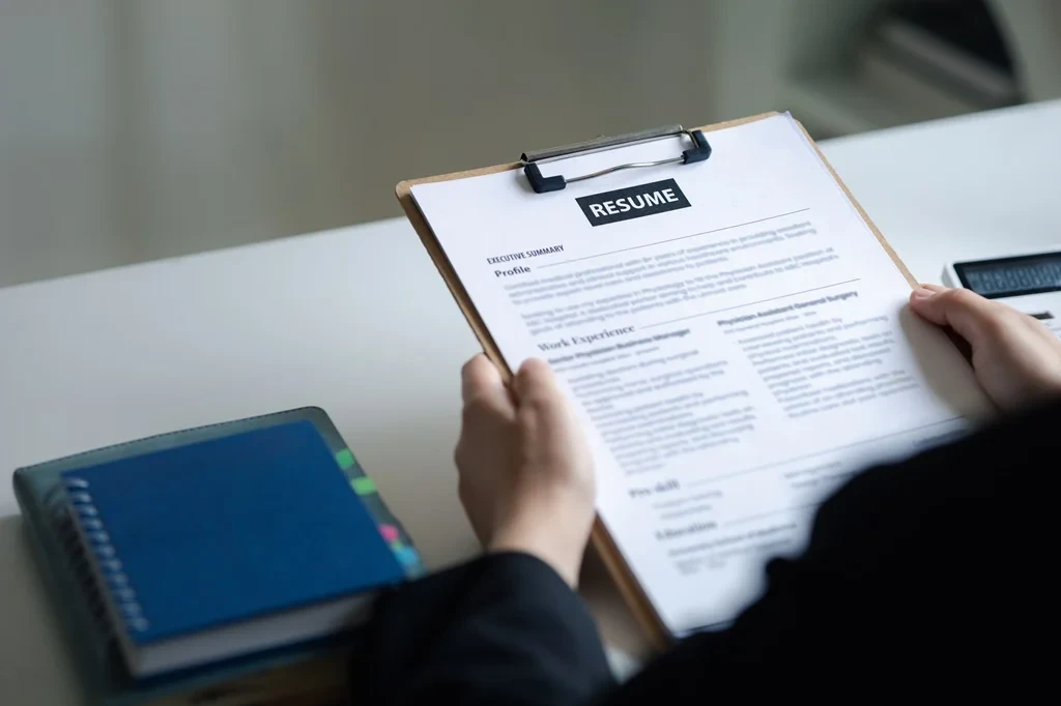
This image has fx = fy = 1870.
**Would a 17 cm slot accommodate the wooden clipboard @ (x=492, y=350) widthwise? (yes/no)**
No.

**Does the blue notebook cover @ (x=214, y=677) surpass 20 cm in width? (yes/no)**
No.

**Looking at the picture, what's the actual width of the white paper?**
21.9 cm.

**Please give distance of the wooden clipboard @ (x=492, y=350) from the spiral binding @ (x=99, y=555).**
23.1 cm.

